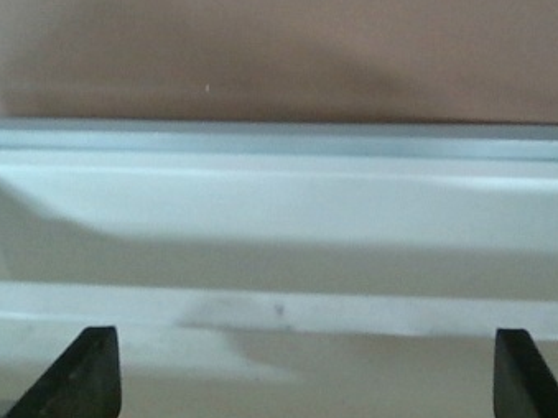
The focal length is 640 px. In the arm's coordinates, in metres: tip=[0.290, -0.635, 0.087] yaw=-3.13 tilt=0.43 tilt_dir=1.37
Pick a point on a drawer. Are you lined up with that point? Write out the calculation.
Drawer: at (311, 218)
Spot straight below the gripper: (309, 352)
Offset right in the image ≈ -0.009 m
Offset up in the image ≈ -0.006 m, ignoring height (the point only appears above the landing spot because of the viewpoint)
Image right, in the arm's axes = (cos(yaw), sin(yaw)) = (cos(-3.13), sin(-3.13)) = (-1.000, -0.012)
Image up, in the arm's axes = (-sin(yaw), cos(yaw)) = (0.012, -1.000)
Move = offset right · image right + offset up · image up = -0.009 · (-1.000, -0.012) + (-0.006) · (0.012, -1.000) = (0.009, 0.006) m
New position = tip + move = (0.290, -0.635) + (0.009, 0.006) = (0.299, -0.629) m
Distance to move = √(0.009² + 0.006²) = 0.011 m
Lined up (within 0.02 m)? 0.011 < 0.02, so yes
